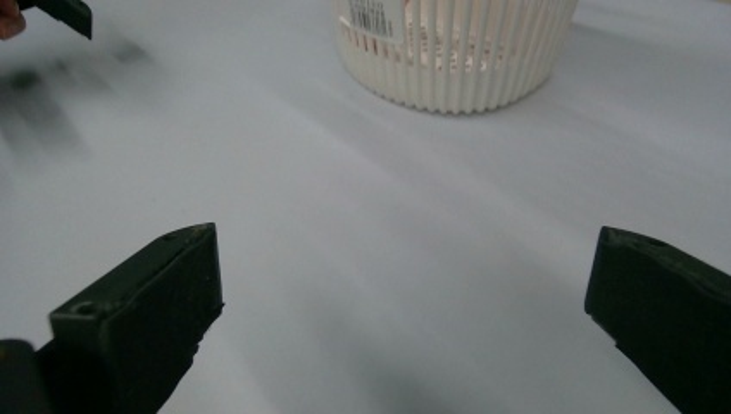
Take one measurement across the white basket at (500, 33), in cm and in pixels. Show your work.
Physical size ≈ 12.9 cm
Edge pixels: (342, 56), (556, 56)
Apparent size = 556 - 342 = 214 px
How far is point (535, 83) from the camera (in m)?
0.219
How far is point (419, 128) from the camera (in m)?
0.221
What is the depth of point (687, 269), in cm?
6.6
